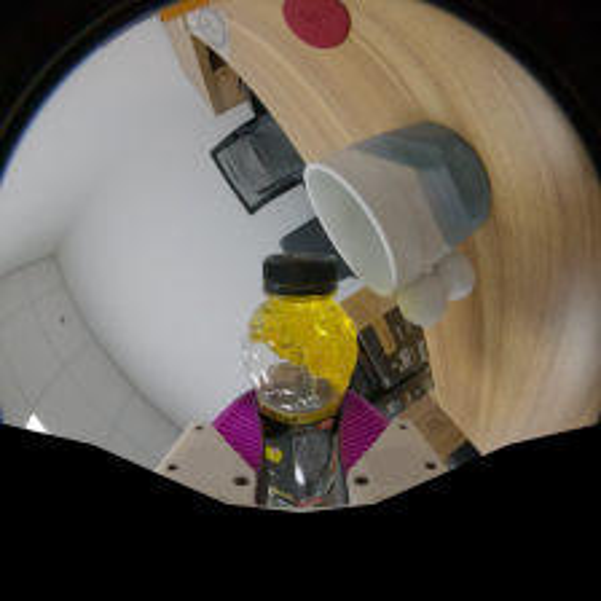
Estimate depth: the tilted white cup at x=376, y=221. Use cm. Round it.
9 cm
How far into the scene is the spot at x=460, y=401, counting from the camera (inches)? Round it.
12 in
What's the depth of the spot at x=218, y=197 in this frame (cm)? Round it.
131 cm
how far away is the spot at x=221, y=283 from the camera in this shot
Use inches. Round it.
58 in
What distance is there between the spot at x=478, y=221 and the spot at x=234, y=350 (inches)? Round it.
68 in
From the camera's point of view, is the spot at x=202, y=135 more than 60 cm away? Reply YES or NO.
YES
